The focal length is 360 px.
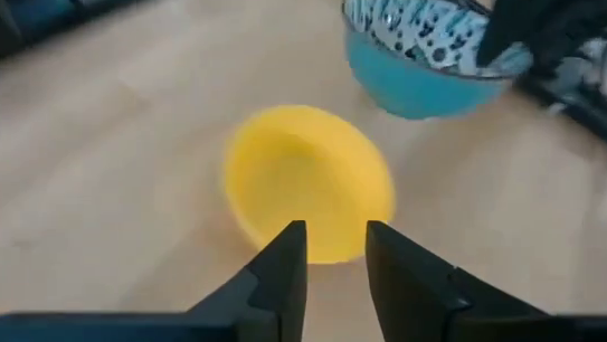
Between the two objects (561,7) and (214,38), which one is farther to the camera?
(214,38)

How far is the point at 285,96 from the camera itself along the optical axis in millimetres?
411

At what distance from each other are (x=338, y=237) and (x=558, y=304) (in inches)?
10.52

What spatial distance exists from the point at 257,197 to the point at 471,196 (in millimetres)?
269

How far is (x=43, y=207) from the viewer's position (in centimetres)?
24.9

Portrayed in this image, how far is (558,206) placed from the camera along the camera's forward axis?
0.480 meters

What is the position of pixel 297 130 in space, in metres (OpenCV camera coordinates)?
(-0.005, -0.034, 0.310)

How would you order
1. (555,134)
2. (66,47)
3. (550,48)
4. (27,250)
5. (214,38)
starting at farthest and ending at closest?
1. (555,134)
2. (214,38)
3. (66,47)
4. (550,48)
5. (27,250)

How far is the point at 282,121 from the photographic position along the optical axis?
0.994ft

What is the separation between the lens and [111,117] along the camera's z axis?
31.3 cm

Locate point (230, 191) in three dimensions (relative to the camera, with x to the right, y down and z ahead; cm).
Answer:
(-5.4, 1.5, 26.8)

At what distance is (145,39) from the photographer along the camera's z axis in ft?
1.263

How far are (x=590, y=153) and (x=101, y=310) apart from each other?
708mm

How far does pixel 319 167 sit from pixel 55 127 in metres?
0.219

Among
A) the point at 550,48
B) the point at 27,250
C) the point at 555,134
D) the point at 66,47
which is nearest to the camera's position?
the point at 27,250

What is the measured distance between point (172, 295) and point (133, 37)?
0.277 m

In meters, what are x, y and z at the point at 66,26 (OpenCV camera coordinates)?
(-0.229, -0.140, 0.348)

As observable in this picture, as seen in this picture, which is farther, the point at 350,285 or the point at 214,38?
the point at 214,38

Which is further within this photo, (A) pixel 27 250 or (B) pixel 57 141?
(B) pixel 57 141

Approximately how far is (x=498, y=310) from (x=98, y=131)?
0.321 meters

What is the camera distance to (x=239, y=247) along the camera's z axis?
285 mm

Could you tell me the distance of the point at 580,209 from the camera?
49.4 cm

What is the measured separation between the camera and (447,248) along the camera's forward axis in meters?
0.364
